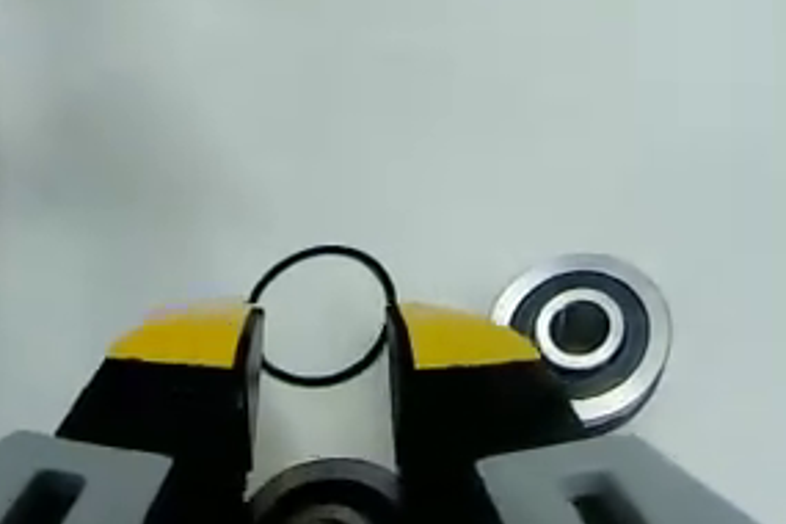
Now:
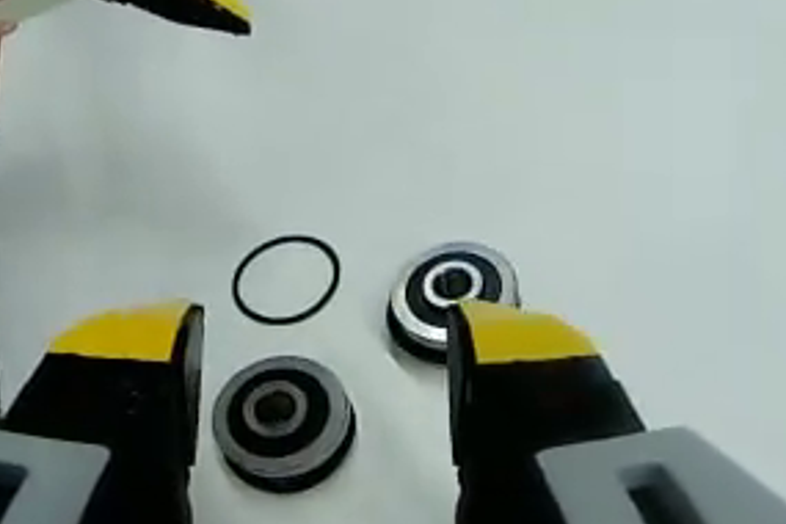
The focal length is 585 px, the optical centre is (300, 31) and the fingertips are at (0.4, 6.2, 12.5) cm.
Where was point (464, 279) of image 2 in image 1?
[596, 313]
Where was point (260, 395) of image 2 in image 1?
out of view
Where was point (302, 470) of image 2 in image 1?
out of view
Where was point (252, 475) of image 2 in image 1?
out of view
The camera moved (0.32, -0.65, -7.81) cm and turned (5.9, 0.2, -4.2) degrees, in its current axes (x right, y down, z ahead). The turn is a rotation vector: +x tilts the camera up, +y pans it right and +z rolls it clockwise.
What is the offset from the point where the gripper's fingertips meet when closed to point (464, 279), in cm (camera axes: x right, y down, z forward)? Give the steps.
Same point in image 1: (596, 313)
Lens distortion: too large to triangulate
Depth ≈ 17.3 cm
Right of the camera ≈ 5.3 cm
Down from the camera ≈ 8.1 cm
From the fingertips = (right, down, depth) - fingertips = (5.3, 8.1, 17.3) - (0.4, 6.2, 12.5) = (4.9, 1.9, 4.8) cm
Between the fingers? no
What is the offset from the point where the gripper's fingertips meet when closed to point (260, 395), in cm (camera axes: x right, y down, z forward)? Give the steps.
Same point in image 1: out of view, so can't triangulate
Depth ≈ 15.1 cm
Right of the camera ≈ -1.2 cm
Down from the camera ≈ 10.9 cm
From the fingertips = (right, down, depth) - fingertips = (-1.2, 10.9, 15.1) - (0.4, 6.2, 12.5) = (-1.6, 4.7, 2.6) cm
Between the fingers? no
